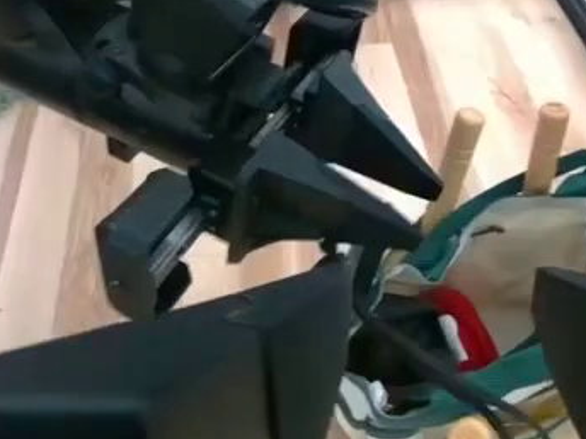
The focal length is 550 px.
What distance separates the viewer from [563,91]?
1.779 feet

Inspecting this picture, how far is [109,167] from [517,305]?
1.174 ft

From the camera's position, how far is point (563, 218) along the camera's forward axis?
0.314 metres

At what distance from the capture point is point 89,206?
1.606ft

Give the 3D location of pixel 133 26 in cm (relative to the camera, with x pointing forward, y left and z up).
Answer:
(21.0, 5.6, 7.0)

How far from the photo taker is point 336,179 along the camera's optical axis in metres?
0.211

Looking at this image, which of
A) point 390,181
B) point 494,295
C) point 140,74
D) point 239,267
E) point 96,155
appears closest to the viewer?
point 140,74

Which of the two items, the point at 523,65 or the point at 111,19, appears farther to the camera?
the point at 523,65

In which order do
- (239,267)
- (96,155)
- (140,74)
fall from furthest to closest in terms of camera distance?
(96,155) > (239,267) > (140,74)

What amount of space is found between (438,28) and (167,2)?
18.87 inches

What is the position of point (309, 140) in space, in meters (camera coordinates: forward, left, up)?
(0.266, -0.009, 0.038)

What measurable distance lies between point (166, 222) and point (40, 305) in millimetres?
283

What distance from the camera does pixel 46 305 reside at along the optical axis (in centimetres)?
44.1

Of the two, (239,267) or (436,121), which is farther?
(436,121)

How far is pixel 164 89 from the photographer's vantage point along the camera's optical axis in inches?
8.71

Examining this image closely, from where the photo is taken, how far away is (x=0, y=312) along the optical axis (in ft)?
1.444

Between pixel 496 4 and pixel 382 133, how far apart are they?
477 mm

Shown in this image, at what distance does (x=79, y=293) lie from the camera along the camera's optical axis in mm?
445

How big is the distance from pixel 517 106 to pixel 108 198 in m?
0.393

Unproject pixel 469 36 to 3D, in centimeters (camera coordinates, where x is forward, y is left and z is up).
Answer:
(59.6, -19.9, 20.8)

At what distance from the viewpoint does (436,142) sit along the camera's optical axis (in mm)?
513

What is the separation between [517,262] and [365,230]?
7.09 inches

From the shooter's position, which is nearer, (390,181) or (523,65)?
(390,181)
